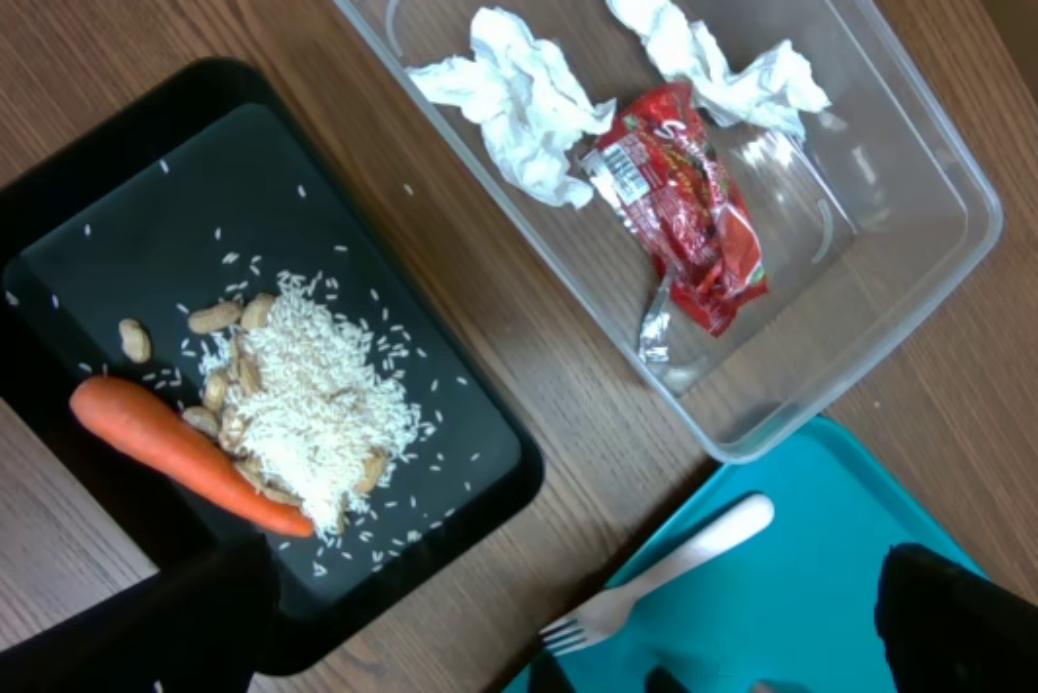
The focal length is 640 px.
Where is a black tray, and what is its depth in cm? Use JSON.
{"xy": [194, 182], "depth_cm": 33.0}
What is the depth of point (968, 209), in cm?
30.4
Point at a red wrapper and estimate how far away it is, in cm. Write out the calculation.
Pixel: (652, 166)
Edge pixels: (626, 110), (752, 298)
Span in the image = √((752 − 626)² + (298 − 110)²) = 226 px
Physical span ≈ 12.4 cm
Depth = focal length × physical span / span in the image = 640 × 12.4 / 226 = 35.1 cm
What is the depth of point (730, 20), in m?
0.349
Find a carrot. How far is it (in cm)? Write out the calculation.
Pixel: (123, 412)
Edge pixels: (81, 385), (306, 536)
Span in the image = √((306 − 81)² + (536 − 385)²) = 271 px
Physical span ≈ 13.3 cm
Depth = focal length × physical span / span in the image = 640 × 13.3 / 271 = 31.4 cm
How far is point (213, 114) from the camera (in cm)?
32.6
